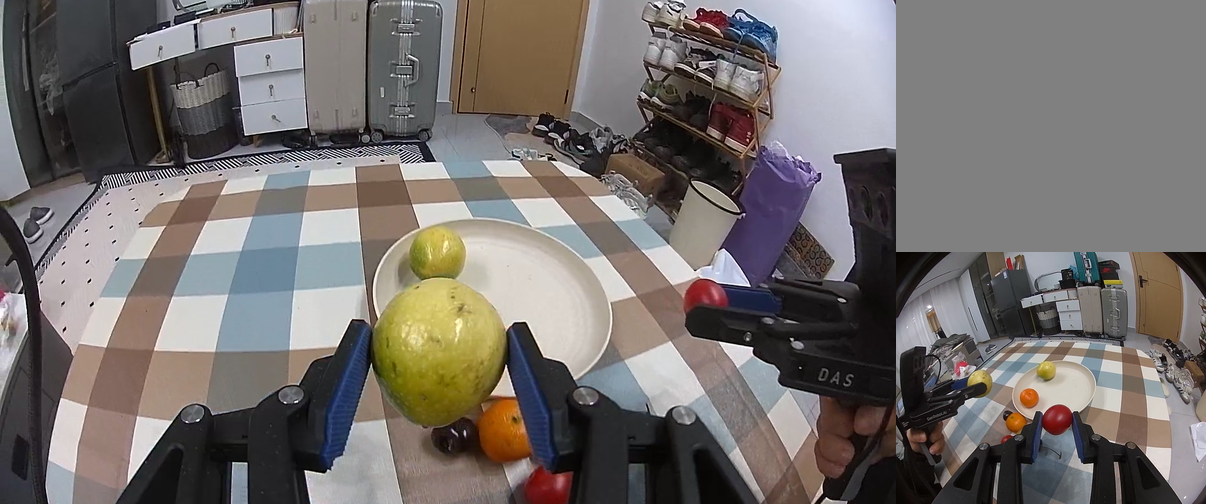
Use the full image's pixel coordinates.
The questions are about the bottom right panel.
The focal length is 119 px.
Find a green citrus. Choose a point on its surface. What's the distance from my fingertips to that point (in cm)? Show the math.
Where the fingertips would meet: pixel (1058, 419), depth ~ 12.9 cm
Green citrus: pixel (1046, 370), depth ~ 29.2 cm
Forward = object depth - fingertip depth = 29.2 - 12.9 = 16.3 cm
Right of the fingertips ~ -2.7 cm
Down from the fingertips ~ -7.6 cm
Straight-line distance = sqrt(forward**2 + right**2 + down**2) = sqrt(16.3**2 + (-2.7)**2 + (-7.6)**2) = 18.2 cm
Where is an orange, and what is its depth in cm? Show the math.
Location: (1029, 398)
Opposite edges: (1025, 388), (1032, 407)
Span in the image = sqrt((1032 - 1025)**2 + (407 - 388)**2) = 20 px
True span ~ 4.2 cm
Distance = focal length * true span / span in the image = 119 * 4.2 / 20 = 25.0 cm
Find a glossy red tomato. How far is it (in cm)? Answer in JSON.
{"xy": [1057, 419], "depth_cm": 10.9}
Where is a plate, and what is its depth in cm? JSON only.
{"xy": [1076, 388], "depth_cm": 28.2}
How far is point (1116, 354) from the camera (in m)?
0.37
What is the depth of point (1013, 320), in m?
1.84
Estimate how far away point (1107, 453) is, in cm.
5.9
